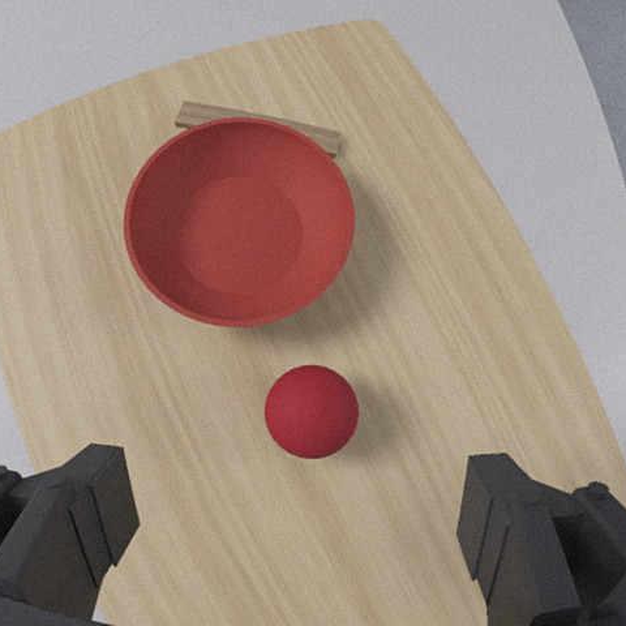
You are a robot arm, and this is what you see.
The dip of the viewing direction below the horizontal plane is 74 degrees.
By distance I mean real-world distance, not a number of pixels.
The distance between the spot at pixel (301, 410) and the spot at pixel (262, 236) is 99 millimetres.
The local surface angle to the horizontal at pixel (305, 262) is 38 degrees.
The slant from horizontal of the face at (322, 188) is 51 degrees.
